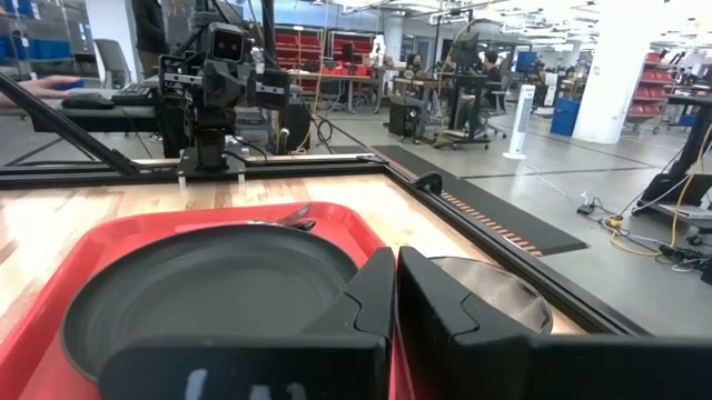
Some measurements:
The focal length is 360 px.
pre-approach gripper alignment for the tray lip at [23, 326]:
Left by 268 mm, down by 130 mm.
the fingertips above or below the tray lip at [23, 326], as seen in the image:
Above.
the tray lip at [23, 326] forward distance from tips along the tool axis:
128 mm.
